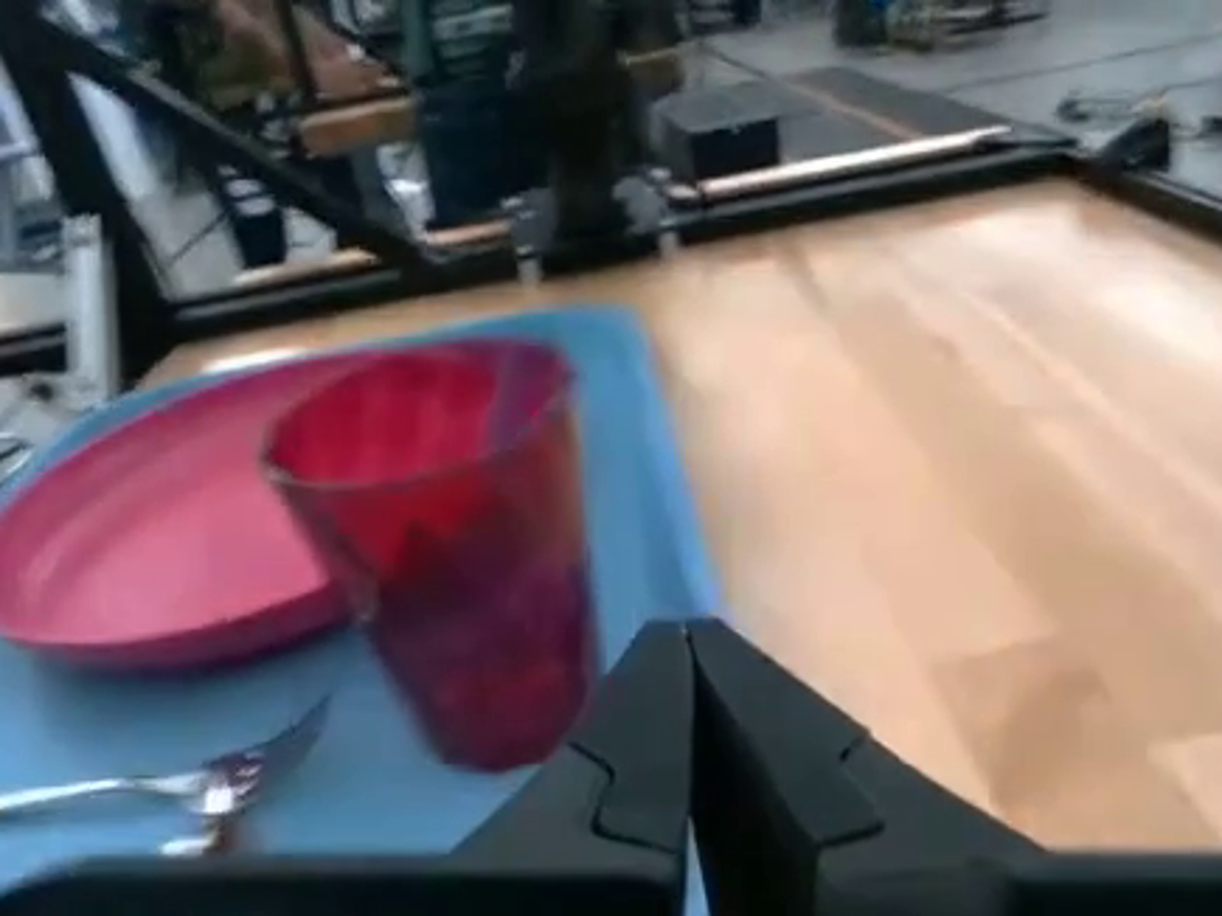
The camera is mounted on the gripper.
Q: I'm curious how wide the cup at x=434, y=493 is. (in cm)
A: 7.2 centimeters.
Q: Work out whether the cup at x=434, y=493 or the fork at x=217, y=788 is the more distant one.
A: The fork.
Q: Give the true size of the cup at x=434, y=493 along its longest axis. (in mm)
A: 132 millimeters.
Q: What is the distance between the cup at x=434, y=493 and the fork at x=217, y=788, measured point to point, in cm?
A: 15.9 centimeters.
